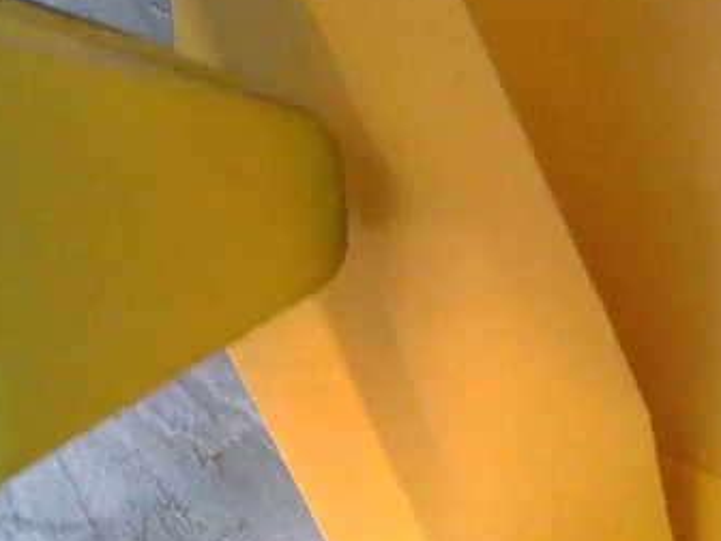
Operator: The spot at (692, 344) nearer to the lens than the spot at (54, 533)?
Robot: Yes.
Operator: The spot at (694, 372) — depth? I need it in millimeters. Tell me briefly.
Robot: The estimated depth of the spot at (694, 372) from the camera is 64 mm.
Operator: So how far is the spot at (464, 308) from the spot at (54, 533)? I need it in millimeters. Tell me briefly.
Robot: Taking depth into account, the spot at (464, 308) and the spot at (54, 533) are 207 mm apart.
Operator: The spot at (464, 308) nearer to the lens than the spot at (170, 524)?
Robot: Yes.
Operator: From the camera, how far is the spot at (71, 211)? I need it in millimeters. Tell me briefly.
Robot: In this image, the depth of the spot at (71, 211) is roughly 64 mm.
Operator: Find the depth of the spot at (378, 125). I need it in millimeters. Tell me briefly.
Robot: The spot at (378, 125) has a depth from the camera of 90 mm.
